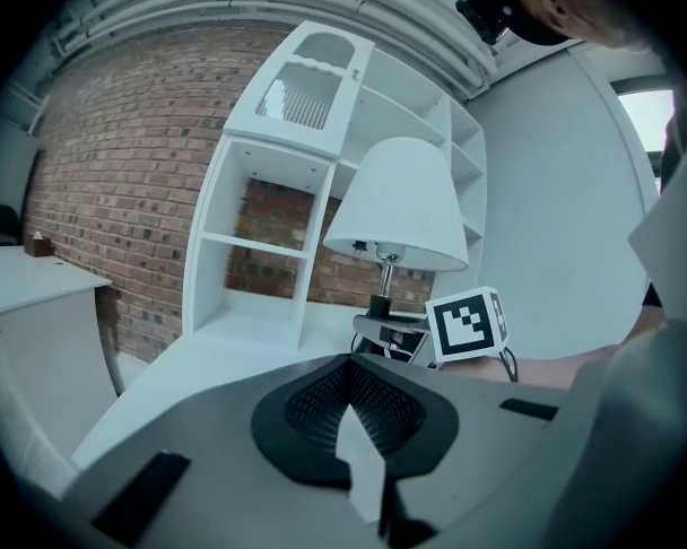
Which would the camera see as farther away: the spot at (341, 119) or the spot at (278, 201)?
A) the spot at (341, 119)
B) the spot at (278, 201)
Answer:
B
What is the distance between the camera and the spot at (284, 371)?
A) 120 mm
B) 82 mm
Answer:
B
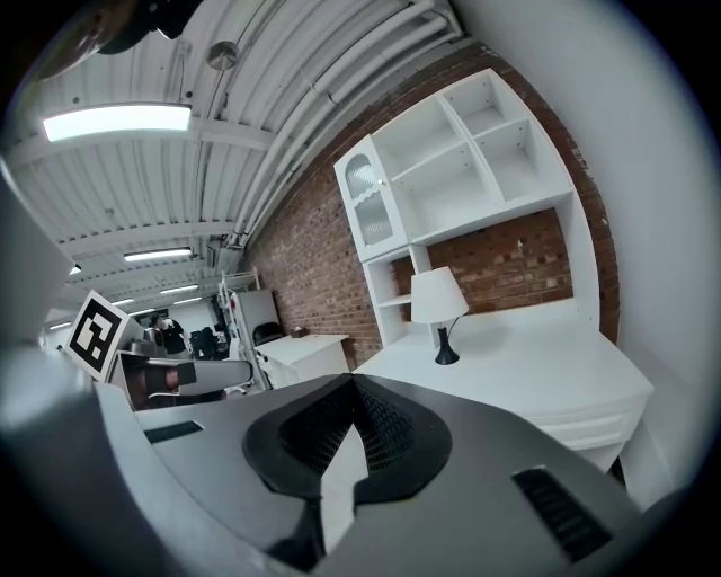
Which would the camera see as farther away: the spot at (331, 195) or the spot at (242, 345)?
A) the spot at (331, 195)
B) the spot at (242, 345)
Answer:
B
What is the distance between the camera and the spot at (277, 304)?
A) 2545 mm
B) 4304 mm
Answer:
A
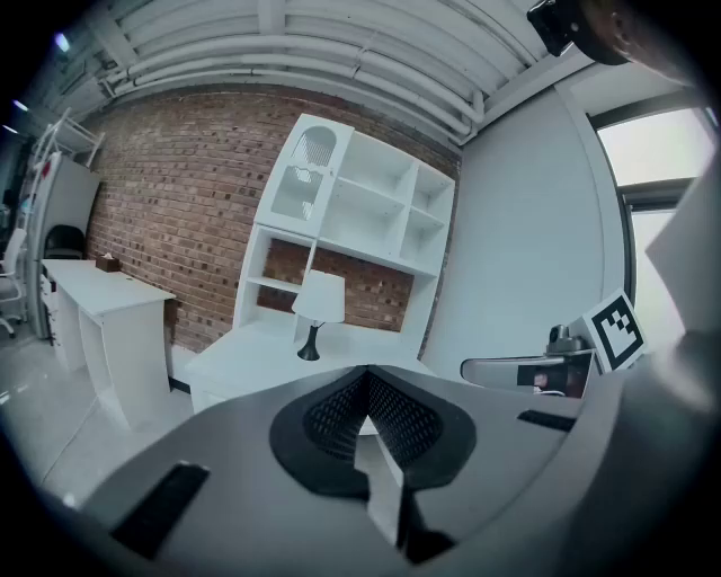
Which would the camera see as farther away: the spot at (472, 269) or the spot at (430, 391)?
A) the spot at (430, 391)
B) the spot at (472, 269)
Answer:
B
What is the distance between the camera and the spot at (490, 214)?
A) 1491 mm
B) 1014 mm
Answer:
B
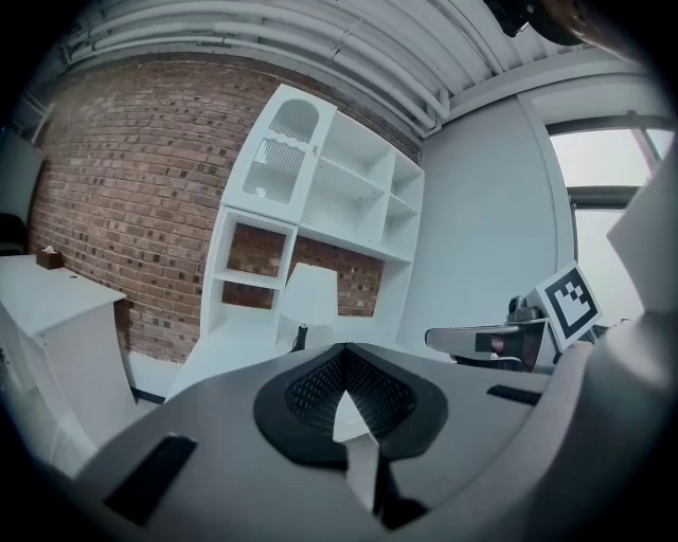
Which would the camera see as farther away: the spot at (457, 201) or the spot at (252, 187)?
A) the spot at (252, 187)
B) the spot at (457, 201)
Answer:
B
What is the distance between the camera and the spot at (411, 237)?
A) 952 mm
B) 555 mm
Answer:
A
